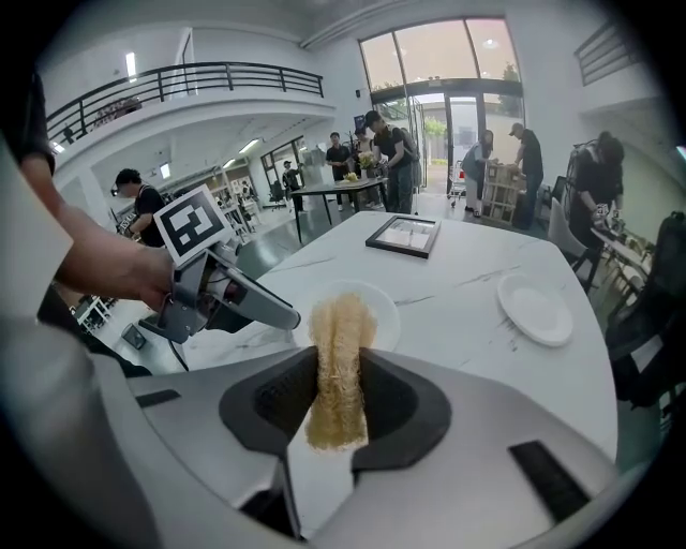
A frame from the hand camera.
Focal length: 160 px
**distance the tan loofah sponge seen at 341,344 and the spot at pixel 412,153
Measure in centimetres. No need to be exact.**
~220 centimetres

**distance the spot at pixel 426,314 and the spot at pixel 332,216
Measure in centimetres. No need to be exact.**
~318 centimetres

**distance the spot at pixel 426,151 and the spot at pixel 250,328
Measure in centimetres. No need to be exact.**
~472 centimetres

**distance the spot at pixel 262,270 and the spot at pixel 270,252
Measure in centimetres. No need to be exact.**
~50 centimetres

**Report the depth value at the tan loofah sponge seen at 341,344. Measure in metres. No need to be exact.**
~0.10 metres

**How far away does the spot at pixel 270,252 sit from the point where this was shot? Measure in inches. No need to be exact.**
~98 inches

